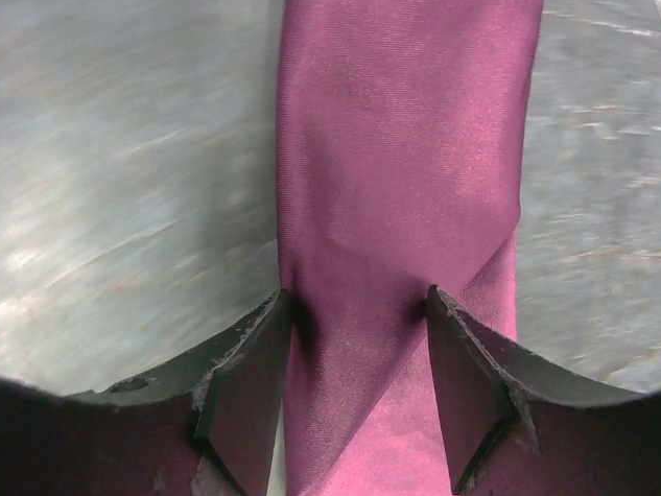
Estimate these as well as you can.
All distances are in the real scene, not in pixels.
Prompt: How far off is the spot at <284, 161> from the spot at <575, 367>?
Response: Approximately 157 mm

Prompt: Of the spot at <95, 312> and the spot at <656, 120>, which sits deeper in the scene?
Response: The spot at <656, 120>

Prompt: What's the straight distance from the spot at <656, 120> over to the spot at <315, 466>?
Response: Approximately 203 mm

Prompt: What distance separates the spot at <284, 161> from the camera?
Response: Approximately 145 mm

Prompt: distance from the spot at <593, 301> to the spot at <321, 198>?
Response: Approximately 135 mm

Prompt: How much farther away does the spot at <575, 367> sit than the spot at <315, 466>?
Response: Approximately 41 mm

